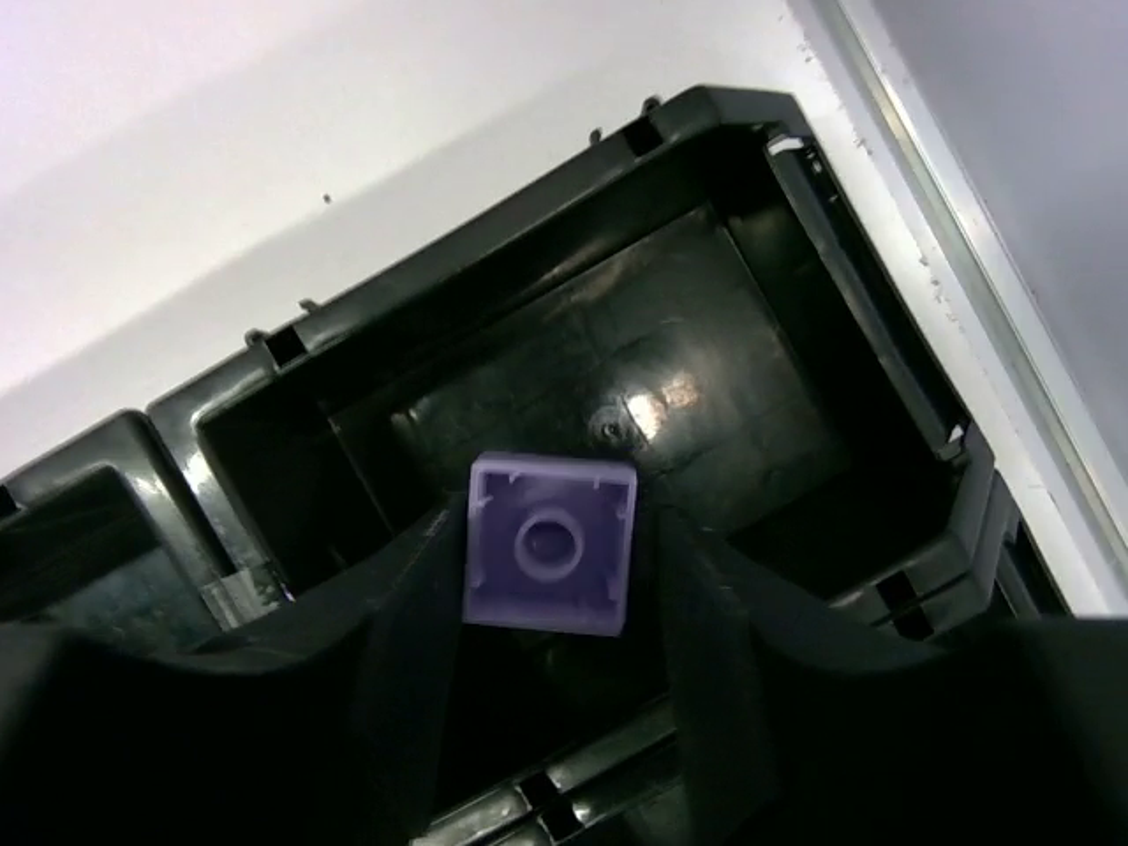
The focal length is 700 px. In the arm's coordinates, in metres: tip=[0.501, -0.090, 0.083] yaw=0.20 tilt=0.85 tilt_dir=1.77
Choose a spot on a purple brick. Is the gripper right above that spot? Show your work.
Purple brick: at (549, 529)
Going straight down, the gripper lands at: (558, 517)
Error right in the picture: about -0.002 m
Error up in the picture: about -0.002 m
Picture right, in the arm's axes = (cos(yaw), sin(yaw)) = (cos(0.20), sin(0.20)) = (0.980, 0.199)
Picture up, in the arm's axes = (-sin(yaw), cos(yaw)) = (-0.199, 0.980)
Move = error right * picture right + error up * picture up = -0.002 * (0.980, 0.199) + (-0.002) * (-0.199, 0.980) = (-0.002, -0.002) m
Target = tip + move = (0.501, -0.090) + (-0.002, -0.002) = (0.499, -0.092) m
Length of the move = sqrt((-0.002)^2 + (-0.002)^2) = 0.003 m
Lined up (within 0.02 m)? 0.003 < 0.02, so yes
